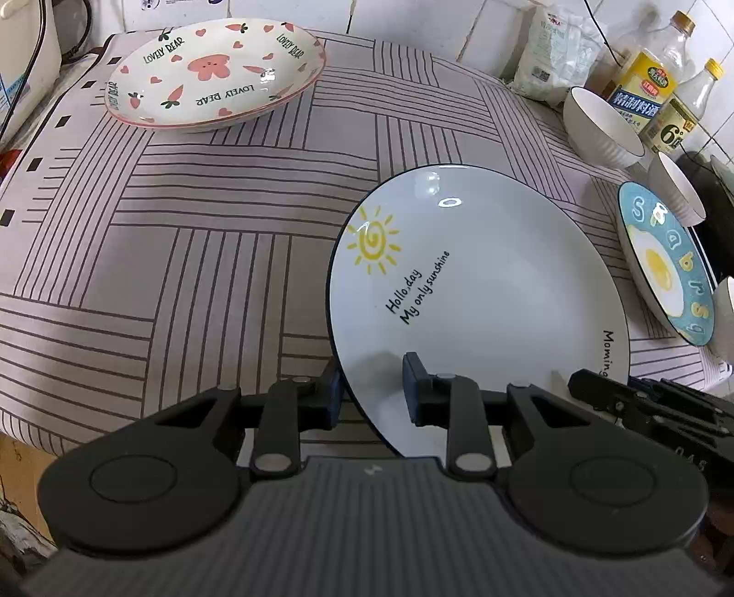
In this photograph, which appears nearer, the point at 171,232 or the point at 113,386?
the point at 113,386

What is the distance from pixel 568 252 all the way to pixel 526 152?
0.152 metres

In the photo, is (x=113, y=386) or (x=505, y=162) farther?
(x=505, y=162)

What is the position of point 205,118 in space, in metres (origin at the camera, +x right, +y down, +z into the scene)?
(-0.133, -0.133, 0.230)

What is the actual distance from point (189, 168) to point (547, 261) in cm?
25.4

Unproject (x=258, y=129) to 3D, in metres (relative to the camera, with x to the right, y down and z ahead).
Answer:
(-0.086, -0.119, 0.234)

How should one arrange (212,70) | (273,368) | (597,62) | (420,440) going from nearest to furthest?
1. (420,440)
2. (273,368)
3. (212,70)
4. (597,62)

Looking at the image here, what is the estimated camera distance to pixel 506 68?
0.384 m

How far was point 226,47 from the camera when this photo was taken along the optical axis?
27.4 centimetres

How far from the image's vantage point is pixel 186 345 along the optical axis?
0.154 metres

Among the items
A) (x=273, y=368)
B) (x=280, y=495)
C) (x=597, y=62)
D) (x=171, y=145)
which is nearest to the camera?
(x=280, y=495)

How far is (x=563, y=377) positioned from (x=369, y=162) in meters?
0.197

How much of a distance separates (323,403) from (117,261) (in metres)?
0.160

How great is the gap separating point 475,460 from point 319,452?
108 millimetres

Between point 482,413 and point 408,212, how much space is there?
0.133m

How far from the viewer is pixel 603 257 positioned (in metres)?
0.263

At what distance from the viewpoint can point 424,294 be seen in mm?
182

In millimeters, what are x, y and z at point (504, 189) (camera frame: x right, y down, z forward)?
(89, -62, 207)

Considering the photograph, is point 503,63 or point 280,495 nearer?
point 280,495

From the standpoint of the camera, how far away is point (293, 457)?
6.3 cm

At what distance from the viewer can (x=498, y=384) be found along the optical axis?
168 millimetres

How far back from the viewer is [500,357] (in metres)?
0.177

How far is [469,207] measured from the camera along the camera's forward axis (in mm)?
205
